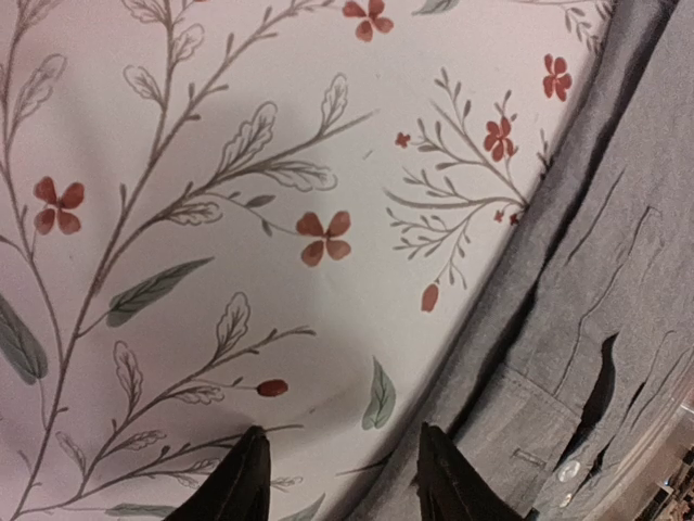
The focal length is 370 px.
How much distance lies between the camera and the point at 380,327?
9.8 centimetres

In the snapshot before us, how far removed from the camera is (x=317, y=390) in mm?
97

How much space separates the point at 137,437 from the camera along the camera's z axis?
8.2 cm

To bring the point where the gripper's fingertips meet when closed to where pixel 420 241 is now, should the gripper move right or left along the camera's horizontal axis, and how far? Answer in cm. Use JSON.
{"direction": "right", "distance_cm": 2.0}

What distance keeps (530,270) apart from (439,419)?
0.056m

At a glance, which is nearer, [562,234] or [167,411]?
[167,411]

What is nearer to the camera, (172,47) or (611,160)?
(172,47)

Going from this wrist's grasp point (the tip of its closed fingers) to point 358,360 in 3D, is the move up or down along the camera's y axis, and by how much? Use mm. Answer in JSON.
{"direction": "up", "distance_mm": 23}

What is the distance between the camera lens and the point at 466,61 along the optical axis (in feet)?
0.285

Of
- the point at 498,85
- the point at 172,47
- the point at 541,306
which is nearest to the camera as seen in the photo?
the point at 172,47

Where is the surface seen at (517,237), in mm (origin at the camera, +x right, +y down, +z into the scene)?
(53, -6, 104)

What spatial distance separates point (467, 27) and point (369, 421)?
0.118 meters

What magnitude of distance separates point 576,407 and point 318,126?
15.4 centimetres

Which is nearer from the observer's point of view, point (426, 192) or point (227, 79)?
point (227, 79)

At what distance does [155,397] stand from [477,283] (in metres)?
0.096

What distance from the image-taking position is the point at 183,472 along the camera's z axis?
0.090m

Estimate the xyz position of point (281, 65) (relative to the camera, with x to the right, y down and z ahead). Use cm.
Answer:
(-1.4, -4.1, 7.3)

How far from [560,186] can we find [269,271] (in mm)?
91

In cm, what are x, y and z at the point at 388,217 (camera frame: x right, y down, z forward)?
(1.1, -0.9, 9.1)

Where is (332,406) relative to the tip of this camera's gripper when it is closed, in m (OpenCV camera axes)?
(-0.004, -0.009, 0.006)

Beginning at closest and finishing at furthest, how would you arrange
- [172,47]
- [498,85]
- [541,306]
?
[172,47] < [498,85] < [541,306]

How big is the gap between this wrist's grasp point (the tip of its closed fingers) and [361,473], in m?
0.030

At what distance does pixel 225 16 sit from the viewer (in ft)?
0.216

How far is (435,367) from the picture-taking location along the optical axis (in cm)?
10.9

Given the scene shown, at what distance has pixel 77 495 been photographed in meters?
0.079

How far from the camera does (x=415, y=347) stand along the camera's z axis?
10.4 centimetres

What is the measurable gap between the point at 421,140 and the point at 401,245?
27 mm
